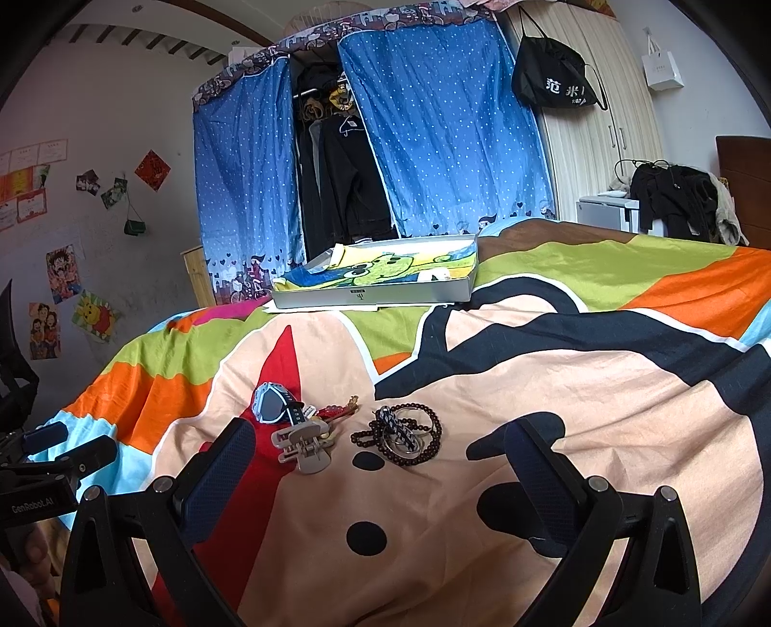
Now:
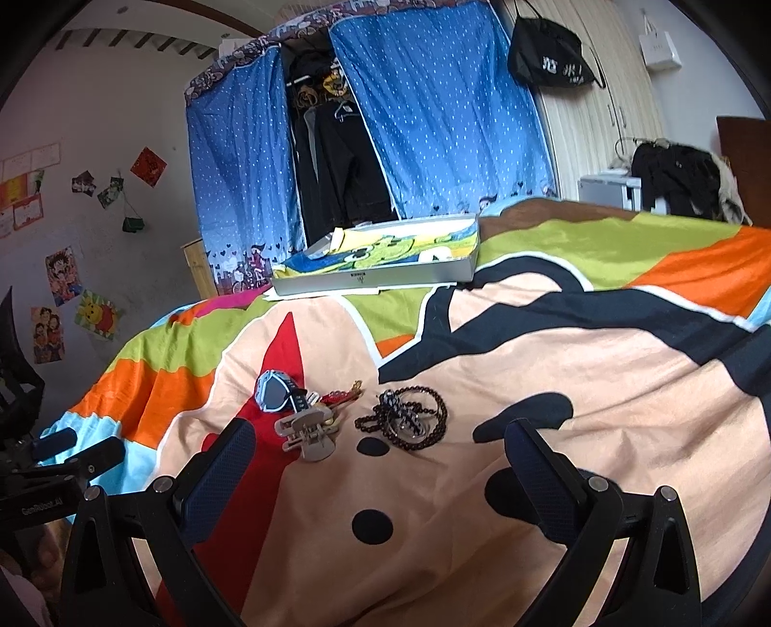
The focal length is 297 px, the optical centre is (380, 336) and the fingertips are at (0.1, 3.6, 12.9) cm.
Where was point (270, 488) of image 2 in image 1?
[266, 498]
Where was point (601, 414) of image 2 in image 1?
[592, 433]
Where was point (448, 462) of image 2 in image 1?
[442, 478]
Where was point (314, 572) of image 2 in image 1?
[309, 582]
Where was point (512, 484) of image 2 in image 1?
[505, 499]
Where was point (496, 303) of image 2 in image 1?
[493, 323]
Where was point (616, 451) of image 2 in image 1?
[606, 469]
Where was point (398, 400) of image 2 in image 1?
[393, 416]
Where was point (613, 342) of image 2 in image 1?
[606, 364]
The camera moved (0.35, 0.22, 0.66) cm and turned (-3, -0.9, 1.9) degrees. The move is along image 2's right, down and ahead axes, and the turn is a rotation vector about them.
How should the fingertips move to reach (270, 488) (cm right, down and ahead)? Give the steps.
In image 1: (266, 498)
Lens distortion: too large to triangulate
Estimated depth ~ 22.1 cm
Right of the camera ~ -9.6 cm
Down from the camera ~ 13.2 cm
From the fingertips = (right, down, depth) - fingertips = (-9.6, 13.2, 22.1) - (0.1, 3.6, 12.9) = (-9.7, 9.6, 9.2) cm
If I closed now, would that point be between the fingertips? no
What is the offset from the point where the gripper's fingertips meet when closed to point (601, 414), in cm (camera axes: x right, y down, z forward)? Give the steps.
In image 1: (592, 433)
Lens distortion: too large to triangulate
Estimated depth ~ 20.3 cm
Right of the camera ~ 19.6 cm
Down from the camera ~ 6.9 cm
From the fingertips = (right, down, depth) - fingertips = (19.6, 6.9, 20.3) - (0.1, 3.6, 12.9) = (19.5, 3.3, 7.4) cm
If I closed now, would that point be between the fingertips? no
